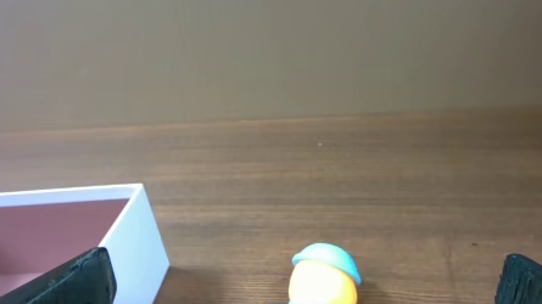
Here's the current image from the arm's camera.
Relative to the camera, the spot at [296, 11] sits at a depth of 21.8 inches.
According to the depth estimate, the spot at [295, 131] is 23.5 inches from the camera.
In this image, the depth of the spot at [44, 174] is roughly 23.0 inches.
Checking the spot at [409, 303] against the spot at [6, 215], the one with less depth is the spot at [409, 303].
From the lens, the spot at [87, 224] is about 14.4 inches away.
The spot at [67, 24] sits 25.0 inches from the camera.
